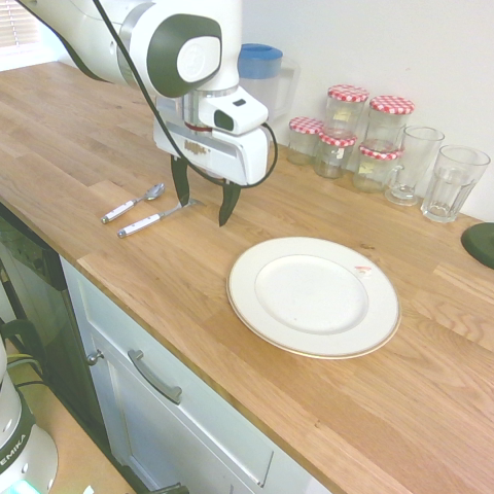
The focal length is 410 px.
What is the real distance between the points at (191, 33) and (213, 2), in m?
0.065
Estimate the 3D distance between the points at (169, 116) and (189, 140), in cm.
4.9
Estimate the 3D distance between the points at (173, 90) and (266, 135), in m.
0.159
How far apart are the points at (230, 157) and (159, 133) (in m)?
0.144
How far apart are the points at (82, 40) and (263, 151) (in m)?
0.260
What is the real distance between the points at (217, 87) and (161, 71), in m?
0.117
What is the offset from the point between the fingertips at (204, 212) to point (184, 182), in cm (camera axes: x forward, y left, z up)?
-1.0, 3.3, 4.9
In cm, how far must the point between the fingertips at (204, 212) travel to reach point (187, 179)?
6.2
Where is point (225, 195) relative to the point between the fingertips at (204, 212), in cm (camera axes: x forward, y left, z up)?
-7.2, -3.2, 2.0
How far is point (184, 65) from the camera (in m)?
0.426
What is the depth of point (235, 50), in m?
0.501
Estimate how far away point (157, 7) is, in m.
0.416
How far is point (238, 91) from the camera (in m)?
0.543
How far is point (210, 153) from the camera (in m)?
0.585
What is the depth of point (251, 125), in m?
0.519
